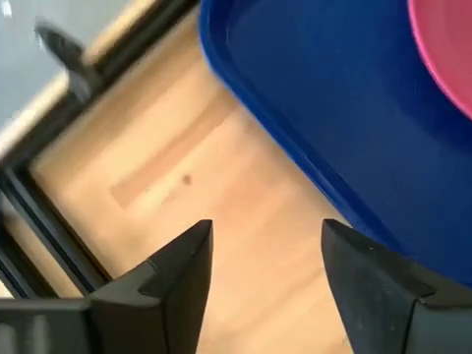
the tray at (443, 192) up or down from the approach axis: down
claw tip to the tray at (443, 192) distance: 21.6 centimetres
